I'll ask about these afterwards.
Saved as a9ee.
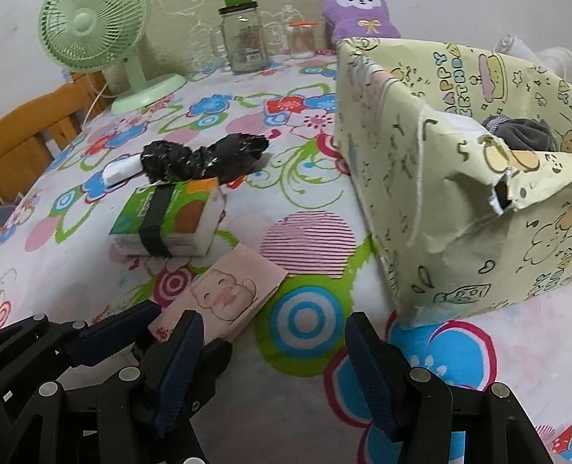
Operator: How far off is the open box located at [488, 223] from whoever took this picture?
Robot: roughly 2.4 inches
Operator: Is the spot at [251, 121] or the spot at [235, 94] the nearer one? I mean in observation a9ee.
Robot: the spot at [251, 121]
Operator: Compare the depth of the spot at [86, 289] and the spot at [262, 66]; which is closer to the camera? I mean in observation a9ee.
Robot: the spot at [86, 289]
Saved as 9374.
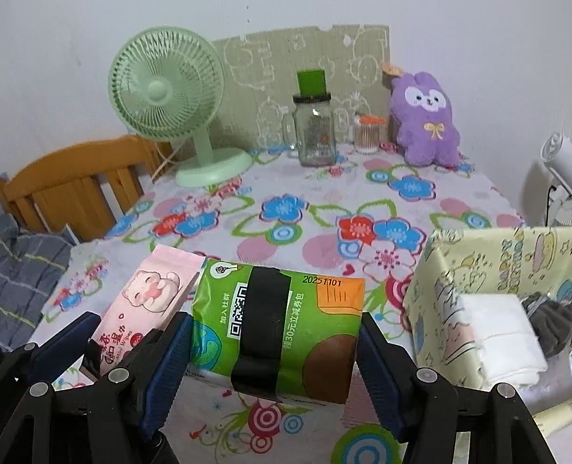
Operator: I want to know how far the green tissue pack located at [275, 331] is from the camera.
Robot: roughly 4.1 inches
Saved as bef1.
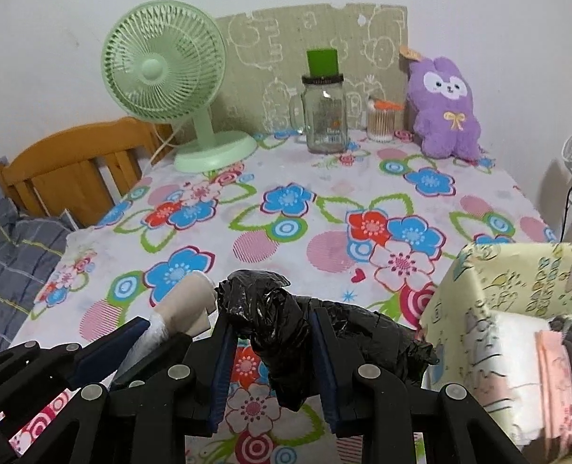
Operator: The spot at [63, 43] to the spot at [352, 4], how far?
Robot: roughly 29.2 inches
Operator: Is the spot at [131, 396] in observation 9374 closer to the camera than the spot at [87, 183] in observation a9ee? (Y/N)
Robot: Y
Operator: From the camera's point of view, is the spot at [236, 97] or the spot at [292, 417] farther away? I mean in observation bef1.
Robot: the spot at [236, 97]
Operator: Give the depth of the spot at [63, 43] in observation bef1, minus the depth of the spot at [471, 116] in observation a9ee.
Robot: 11.9 inches
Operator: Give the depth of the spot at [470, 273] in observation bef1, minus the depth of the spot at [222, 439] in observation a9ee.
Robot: 1.3 inches
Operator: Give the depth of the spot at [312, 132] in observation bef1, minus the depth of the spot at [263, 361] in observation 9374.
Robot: 15.0 inches
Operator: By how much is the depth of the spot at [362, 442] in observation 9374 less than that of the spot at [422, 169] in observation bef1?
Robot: 10.4 inches
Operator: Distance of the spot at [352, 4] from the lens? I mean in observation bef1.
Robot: roughly 17.1 inches
